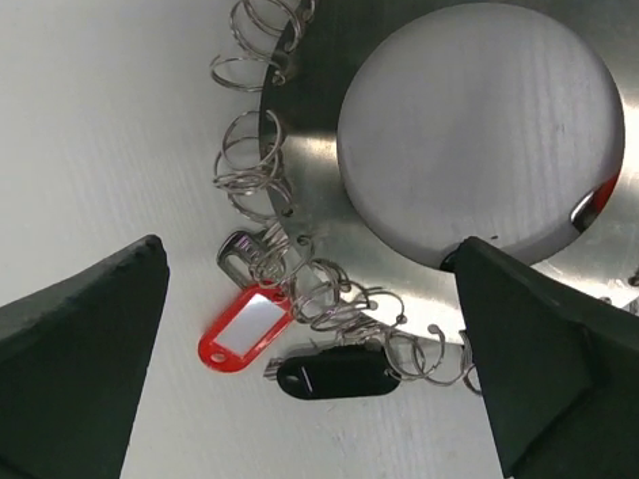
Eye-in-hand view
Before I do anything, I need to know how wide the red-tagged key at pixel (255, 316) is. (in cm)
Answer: around 2 cm
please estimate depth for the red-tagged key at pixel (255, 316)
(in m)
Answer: around 0.20 m
